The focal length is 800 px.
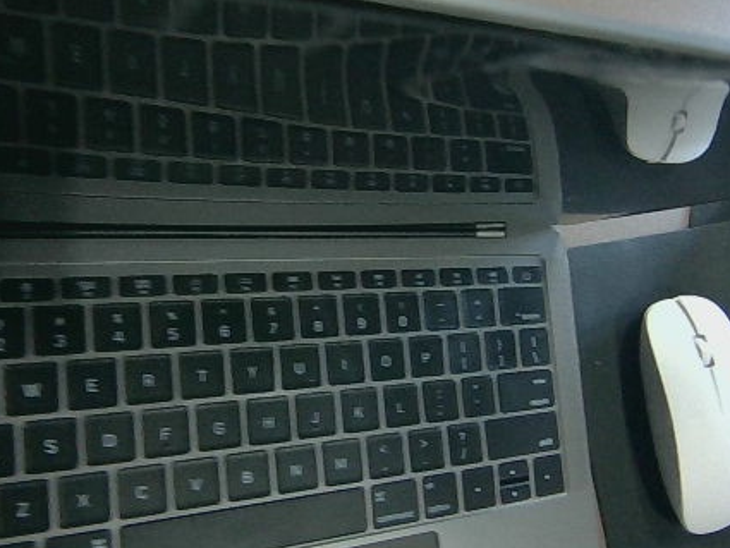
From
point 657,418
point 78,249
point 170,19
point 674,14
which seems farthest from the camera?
point 674,14

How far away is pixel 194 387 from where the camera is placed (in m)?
0.288

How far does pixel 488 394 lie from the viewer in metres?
0.346

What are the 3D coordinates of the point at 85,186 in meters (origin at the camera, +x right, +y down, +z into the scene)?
(-0.085, -0.027, 0.239)

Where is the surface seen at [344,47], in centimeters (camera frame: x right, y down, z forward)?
(-0.3, -3.4, 11.9)

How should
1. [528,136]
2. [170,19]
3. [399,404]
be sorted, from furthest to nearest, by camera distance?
1. [399,404]
2. [528,136]
3. [170,19]

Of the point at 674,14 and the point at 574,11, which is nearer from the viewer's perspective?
the point at 574,11

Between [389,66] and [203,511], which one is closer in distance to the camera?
[389,66]

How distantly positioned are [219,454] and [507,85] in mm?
195

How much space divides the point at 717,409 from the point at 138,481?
0.264m

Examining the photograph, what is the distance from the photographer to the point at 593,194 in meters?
0.281

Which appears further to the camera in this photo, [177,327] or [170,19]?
[177,327]

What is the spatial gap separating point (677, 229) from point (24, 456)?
0.330m

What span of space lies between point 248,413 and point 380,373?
57 mm

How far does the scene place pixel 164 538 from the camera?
0.278 meters

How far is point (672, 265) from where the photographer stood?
0.413 m

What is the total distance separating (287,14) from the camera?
0.336 feet

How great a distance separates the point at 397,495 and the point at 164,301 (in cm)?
12.1

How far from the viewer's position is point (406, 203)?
0.309 meters

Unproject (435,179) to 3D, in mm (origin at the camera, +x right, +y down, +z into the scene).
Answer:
(23, -31, 259)

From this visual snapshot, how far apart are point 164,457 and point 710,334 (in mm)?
265

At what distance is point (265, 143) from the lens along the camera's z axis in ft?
0.635

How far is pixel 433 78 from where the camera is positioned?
0.137m
